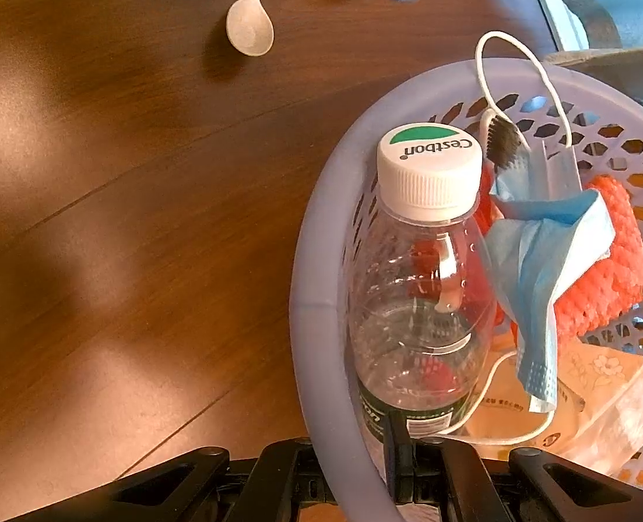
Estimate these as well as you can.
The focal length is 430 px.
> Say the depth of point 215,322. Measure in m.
0.246 m
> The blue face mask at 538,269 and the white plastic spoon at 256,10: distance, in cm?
23.8 cm
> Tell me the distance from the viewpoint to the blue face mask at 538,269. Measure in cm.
12.7 cm
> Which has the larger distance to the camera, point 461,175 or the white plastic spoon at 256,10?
the white plastic spoon at 256,10
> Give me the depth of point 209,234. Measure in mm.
245 mm
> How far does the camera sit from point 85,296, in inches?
8.0 in
